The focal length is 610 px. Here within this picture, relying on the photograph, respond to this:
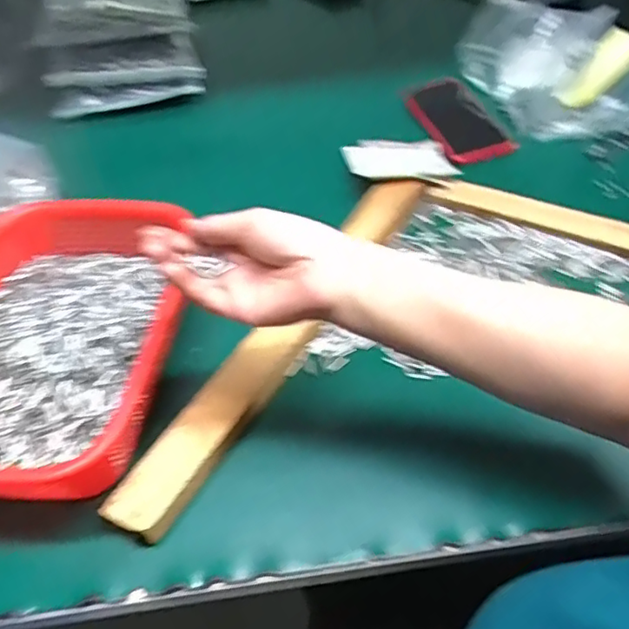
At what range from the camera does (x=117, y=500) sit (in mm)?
437

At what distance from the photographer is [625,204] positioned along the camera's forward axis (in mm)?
632

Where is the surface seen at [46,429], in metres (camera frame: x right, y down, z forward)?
(-0.210, 0.090, 0.476)

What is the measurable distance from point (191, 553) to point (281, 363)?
16.2cm

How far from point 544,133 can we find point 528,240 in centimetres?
19.0

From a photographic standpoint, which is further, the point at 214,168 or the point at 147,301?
the point at 214,168

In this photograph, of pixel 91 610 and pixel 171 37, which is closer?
pixel 91 610

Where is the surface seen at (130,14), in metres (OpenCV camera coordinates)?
(-0.231, -0.378, 0.764)

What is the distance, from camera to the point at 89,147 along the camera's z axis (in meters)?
1.006

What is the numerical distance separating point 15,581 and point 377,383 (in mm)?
311

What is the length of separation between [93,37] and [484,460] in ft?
2.304

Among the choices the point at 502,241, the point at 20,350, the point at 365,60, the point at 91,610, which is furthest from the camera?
the point at 365,60

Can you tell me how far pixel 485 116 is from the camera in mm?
762

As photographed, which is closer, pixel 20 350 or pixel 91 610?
pixel 91 610

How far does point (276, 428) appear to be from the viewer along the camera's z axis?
0.492 m

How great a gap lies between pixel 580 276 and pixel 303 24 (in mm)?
672

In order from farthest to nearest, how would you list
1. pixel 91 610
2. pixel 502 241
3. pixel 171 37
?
pixel 171 37 > pixel 502 241 > pixel 91 610

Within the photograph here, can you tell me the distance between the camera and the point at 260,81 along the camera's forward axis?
95.3cm

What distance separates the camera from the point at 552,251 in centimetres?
59.1

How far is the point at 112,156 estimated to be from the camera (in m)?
1.011

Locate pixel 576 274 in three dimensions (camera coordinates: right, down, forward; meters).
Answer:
(0.250, -0.038, 0.579)

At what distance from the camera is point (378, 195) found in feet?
2.093

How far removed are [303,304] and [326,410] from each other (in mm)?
156
